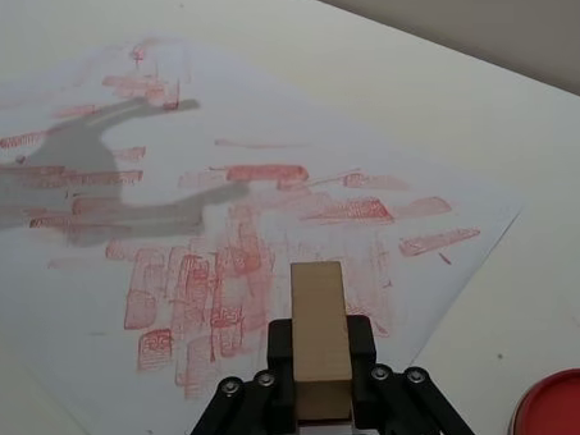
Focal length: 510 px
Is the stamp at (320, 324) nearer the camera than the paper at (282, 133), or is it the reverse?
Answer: The stamp is closer.
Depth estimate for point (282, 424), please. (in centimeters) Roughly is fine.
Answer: That's 14 cm.
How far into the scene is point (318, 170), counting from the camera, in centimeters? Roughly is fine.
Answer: I'd say 26 cm.
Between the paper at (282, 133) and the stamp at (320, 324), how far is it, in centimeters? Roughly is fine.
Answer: Just about 15 cm.
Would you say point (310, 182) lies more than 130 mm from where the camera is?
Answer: yes
